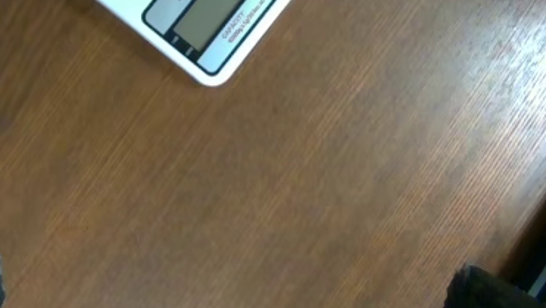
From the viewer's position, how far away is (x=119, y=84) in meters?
0.287

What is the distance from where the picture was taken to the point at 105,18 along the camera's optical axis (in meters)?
0.283

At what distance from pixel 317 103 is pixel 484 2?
0.130 metres

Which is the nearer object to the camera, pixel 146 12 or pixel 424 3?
pixel 146 12

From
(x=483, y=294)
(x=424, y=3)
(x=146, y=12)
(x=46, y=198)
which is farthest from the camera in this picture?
(x=424, y=3)

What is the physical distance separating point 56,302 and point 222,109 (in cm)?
15.8

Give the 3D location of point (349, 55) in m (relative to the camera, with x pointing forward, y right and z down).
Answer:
(0.307, 0.048, -0.063)

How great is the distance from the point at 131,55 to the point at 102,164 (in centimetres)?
7.0

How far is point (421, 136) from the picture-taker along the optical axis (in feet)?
1.041

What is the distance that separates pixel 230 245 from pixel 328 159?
8.2 centimetres

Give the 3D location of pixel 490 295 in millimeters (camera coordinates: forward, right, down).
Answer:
(90, 38, 25)

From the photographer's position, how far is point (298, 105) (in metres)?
0.304

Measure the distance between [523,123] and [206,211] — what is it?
215mm

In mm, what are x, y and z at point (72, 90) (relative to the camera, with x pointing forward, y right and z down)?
(283, -124, -39)

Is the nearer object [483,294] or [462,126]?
[483,294]

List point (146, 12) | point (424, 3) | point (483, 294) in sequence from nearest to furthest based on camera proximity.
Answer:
point (483, 294) → point (146, 12) → point (424, 3)

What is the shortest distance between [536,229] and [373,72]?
15.1cm

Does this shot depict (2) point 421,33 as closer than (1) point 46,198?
No

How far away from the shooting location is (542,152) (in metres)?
0.330

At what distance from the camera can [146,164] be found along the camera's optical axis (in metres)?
0.293

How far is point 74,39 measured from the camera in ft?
0.923

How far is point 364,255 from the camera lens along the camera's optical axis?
31.8 cm

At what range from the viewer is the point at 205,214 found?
0.987 feet
